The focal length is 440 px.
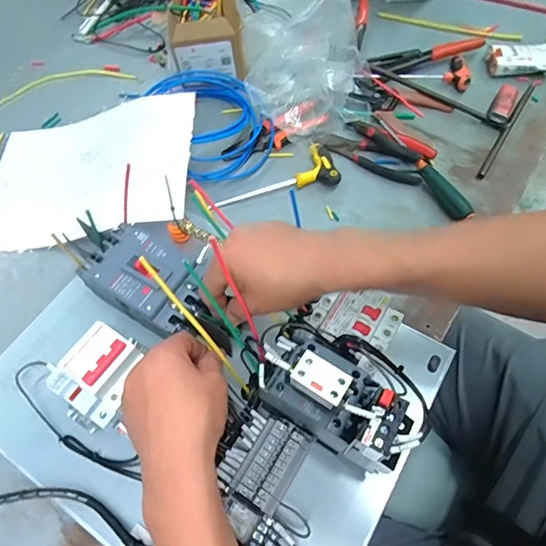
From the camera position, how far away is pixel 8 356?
466 millimetres

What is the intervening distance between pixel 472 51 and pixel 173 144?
1.616 ft

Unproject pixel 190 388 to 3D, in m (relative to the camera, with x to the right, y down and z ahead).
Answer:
(-0.063, 0.088, 0.335)

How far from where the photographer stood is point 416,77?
2.128 ft

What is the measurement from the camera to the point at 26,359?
462 mm

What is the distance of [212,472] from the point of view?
30.1 centimetres

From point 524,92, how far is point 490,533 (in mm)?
574

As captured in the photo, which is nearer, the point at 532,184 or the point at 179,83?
the point at 179,83

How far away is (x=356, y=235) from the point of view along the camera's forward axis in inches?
14.02

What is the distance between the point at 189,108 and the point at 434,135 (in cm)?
33.7

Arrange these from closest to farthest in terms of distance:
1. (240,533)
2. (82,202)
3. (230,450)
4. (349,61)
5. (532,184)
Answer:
(240,533) → (230,450) → (82,202) → (349,61) → (532,184)

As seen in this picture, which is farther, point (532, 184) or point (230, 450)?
point (532, 184)

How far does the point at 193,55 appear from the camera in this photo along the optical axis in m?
0.620

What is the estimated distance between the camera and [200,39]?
602 millimetres

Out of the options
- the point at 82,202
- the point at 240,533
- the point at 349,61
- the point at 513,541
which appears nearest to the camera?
the point at 240,533

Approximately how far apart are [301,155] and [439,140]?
0.190 m

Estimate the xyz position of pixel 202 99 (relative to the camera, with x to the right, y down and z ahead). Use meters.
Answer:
(-0.107, -0.262, 0.659)

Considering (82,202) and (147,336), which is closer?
(147,336)

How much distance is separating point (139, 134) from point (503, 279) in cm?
44.9

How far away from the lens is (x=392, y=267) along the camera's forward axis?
33.3 cm

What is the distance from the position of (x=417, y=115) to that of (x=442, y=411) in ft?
1.343

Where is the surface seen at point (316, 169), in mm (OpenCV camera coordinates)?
(57, -136, 576)

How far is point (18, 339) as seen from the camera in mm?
473
